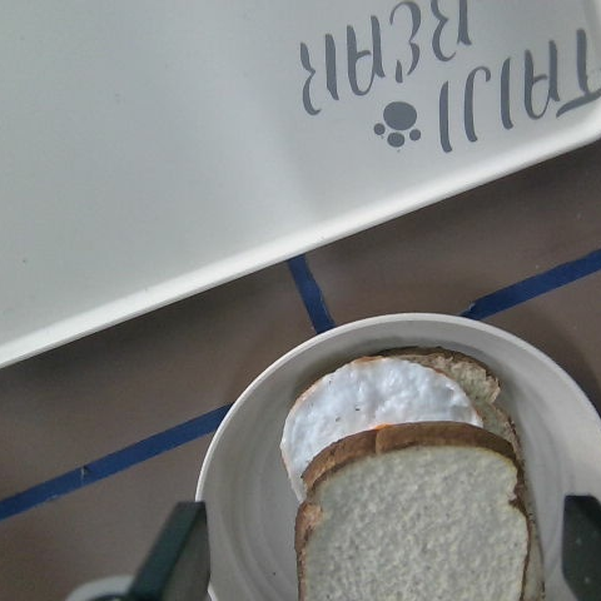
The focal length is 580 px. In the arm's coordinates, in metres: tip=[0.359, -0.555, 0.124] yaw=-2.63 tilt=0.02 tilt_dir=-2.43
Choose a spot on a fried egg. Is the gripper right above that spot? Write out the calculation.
Fried egg: at (359, 401)
Going straight down, the gripper lands at: (361, 406)
Offset right in the image ≈ 0.000 m
Offset up in the image ≈ 0.002 m
Image right, in the arm's axes = (cos(yaw), sin(yaw)) = (cos(-2.63), sin(-2.63)) = (-0.872, -0.490)
Image up, in the arm's axes = (-sin(yaw), cos(yaw)) = (0.490, -0.872)
Move = offset right × image right + offset up × image up = 0.000 × (-0.872, -0.490) + 0.002 × (0.490, -0.872) = (0.001, -0.002) m
Target = tip + move = (0.359, -0.555) + (0.001, -0.002) = (0.360, -0.557) m
Distance to move = √(0.001² + (-0.002)²) = 0.002 m
Lined up (within 0.02 m)? 0.002 < 0.02, so yes
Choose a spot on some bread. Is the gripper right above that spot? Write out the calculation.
Bread: at (417, 520)
Going straight down, the gripper lands at: (361, 406)
Offset right in the image ≈ 0.023 m
Offset up in the image ≈ -0.045 m
Image right, in the arm's axes = (cos(yaw), sin(yaw)) = (cos(-2.63), sin(-2.63)) = (-0.872, -0.490)
Image up, in the arm's axes = (-sin(yaw), cos(yaw)) = (0.490, -0.872)
Move = offset right × image right + offset up × image up = 0.023 × (-0.872, -0.490) + (-0.045) × (0.490, -0.872) = (-0.042, 0.028) m
Target = tip + move = (0.359, -0.555) + (-0.042, 0.028) = (0.317, -0.527) m
Distance to move = √((-0.042)² + 0.028²) = 0.050 m
Lined up (within 0.02 m)? 0.050 ≥ 0.02, so no
